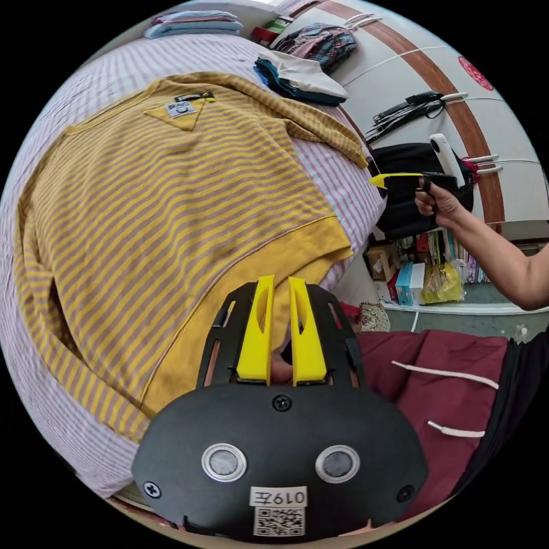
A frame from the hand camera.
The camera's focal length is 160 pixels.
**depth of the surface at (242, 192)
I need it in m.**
The depth of the surface at (242, 192) is 0.230 m.

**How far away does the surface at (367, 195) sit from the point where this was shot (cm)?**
The range from the camera to the surface at (367, 195) is 42.8 cm.

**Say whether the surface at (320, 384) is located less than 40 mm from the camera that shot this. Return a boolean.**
False

